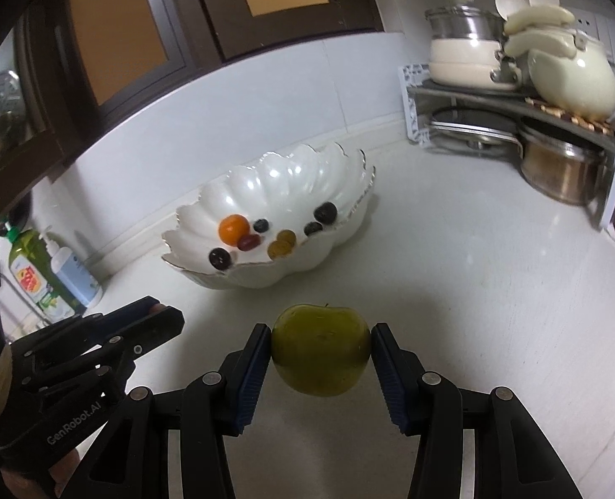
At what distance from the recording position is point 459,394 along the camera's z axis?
0.06 metres

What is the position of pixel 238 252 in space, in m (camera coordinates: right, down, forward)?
(-0.092, 0.003, 0.335)

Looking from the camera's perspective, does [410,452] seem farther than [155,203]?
No

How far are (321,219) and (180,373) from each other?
0.24m

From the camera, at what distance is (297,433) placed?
0.16 m

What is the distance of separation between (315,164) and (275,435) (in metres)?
0.36

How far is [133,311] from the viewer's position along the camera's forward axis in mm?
140

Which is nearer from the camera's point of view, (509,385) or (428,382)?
(428,382)

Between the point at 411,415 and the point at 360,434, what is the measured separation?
0.12 m

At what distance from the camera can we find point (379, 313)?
0.711 feet

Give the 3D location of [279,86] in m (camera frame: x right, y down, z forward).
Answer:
(-0.052, -0.287, 0.388)

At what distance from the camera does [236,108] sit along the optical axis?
0.39 m

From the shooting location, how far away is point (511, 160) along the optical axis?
345mm

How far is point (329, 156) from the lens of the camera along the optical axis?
369mm

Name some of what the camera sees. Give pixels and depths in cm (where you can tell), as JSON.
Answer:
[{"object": "two-tier rack", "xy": [517, 97]}, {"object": "green apple", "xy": [320, 351], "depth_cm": 10.0}, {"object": "green bottle", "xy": [27, 264]}, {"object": "pale pump bottle", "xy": [71, 273]}]

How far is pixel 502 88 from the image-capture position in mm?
245

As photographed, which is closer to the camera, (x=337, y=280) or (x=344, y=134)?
(x=337, y=280)

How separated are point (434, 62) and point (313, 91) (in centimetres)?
22.5
